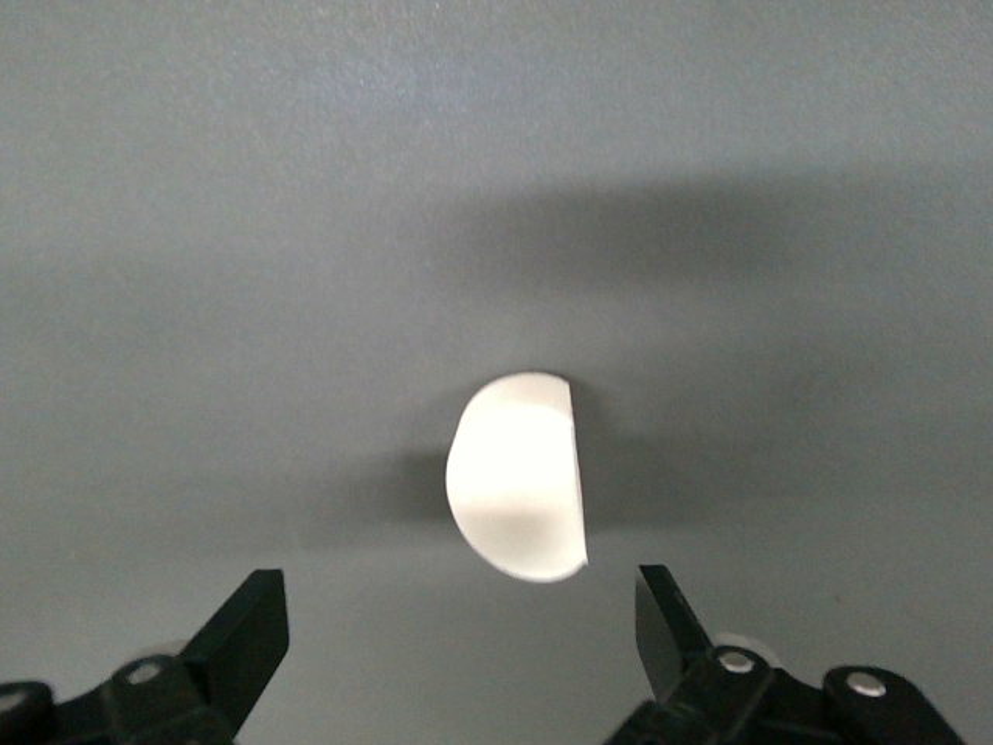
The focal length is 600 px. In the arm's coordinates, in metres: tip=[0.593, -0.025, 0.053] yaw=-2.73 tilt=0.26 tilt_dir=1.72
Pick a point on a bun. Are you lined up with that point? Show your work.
Bun: at (518, 478)
Spot straight below the gripper: (476, 537)
Gap right in the image ~ 0.014 m
Gap up in the image ~ 0.020 m
Image right, in the arm's axes = (cos(yaw), sin(yaw)) = (cos(-2.73), sin(-2.73)) = (-0.916, -0.400)
Image up, in the arm's axes = (-sin(yaw), cos(yaw)) = (0.400, -0.916)
Move = gap right * image right + gap up * image up = 0.014 * (-0.916, -0.400) + 0.020 * (0.400, -0.916) = (-0.005, -0.024) m
New position = tip + move = (0.593, -0.025) + (-0.005, -0.024) = (0.588, -0.049) m
Distance to move = sqrt((-0.005)**2 + (-0.024)**2) = 0.025 m
Lined up (within 0.02 m)? 0.025 >= 0.02, so no
